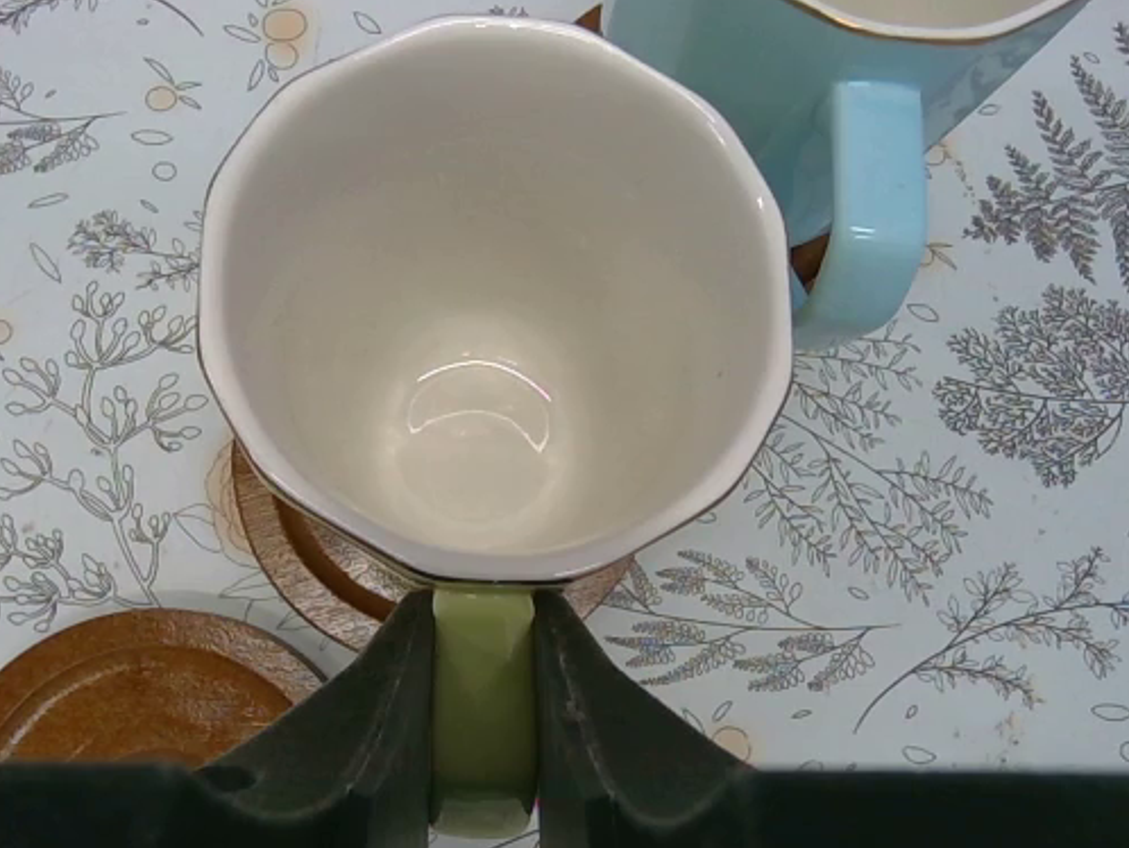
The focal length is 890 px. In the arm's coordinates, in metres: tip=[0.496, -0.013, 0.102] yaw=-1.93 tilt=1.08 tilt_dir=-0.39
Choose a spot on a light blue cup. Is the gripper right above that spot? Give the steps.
Light blue cup: pixel (844, 57)
Spot straight below the gripper: (486, 614)
Error right in the image ≈ 0.056 m
Error up in the image ≈ 0.085 m
Image right, in the arm's axes = (cos(yaw), sin(yaw)) = (cos(-1.93), sin(-1.93)) = (-0.352, -0.936)
Image up, in the arm's axes = (-sin(yaw), cos(yaw)) = (0.936, -0.352)
Move = error right * image right + error up * image up = 0.056 * (-0.352, -0.936) + 0.085 * (0.936, -0.352) = (0.060, -0.082) m
Goal = tip + move = (0.496, -0.013) + (0.060, -0.082) = (0.556, -0.095) m
Distance to move = sqrt(0.060^2 + (-0.082)^2) = 0.102 m
Lined up (within 0.02 m)? 0.102 >= 0.02, so no
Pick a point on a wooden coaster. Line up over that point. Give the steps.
Wooden coaster: pixel (139, 683)
Spot straight below the gripper: (486, 614)
Error right in the image ≈ -0.082 m
Error up in the image ≈ -0.012 m
Image right, in the arm's axes = (cos(yaw), sin(yaw)) = (cos(-1.93), sin(-1.93)) = (-0.352, -0.936)
Image up, in the arm's axes = (-sin(yaw), cos(yaw)) = (0.936, -0.352)
Move = error right * image right + error up * image up = -0.082 * (-0.352, -0.936) + (-0.012) * (0.936, -0.352) = (0.018, 0.081) m
Goal = tip + move = (0.496, -0.013) + (0.018, 0.081) = (0.514, 0.068) m
Distance to move = sqrt(0.018^2 + 0.081^2) = 0.083 m
Lined up to begin with (within 0.02 m)? 0.083 >= 0.02, so no
